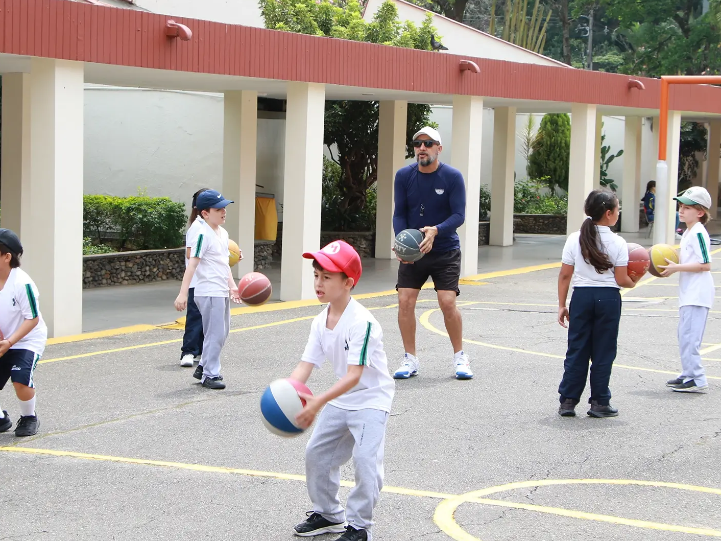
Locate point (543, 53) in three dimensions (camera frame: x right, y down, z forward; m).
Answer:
(10.22, -12.15, 60.24)

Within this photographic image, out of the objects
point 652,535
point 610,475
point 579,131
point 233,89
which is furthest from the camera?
point 579,131

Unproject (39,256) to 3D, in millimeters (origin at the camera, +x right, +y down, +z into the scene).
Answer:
(-3474, -149, 11573)

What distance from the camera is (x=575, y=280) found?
790cm

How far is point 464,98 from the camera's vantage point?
17.7 meters

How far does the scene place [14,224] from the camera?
48.9ft

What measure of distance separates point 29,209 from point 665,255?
683 centimetres

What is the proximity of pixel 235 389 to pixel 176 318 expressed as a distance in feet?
14.6

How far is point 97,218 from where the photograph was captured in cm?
1750

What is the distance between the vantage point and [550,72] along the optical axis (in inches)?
770

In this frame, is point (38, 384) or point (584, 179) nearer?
point (38, 384)

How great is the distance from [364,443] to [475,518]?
1.00 meters

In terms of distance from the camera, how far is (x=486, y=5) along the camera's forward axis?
201ft

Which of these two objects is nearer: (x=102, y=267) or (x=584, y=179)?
(x=102, y=267)

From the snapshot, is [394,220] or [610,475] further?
[394,220]

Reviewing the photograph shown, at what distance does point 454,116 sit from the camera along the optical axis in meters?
17.9

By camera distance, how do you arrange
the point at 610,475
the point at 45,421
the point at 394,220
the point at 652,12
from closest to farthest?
the point at 610,475
the point at 45,421
the point at 394,220
the point at 652,12

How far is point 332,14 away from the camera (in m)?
22.0

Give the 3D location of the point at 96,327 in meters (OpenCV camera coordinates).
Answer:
(-3.07, 0.66, 12.47)

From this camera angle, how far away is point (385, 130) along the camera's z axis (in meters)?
20.6

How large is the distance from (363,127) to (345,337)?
17.0 meters

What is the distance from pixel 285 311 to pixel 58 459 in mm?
7074

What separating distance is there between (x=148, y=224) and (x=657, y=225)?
967cm
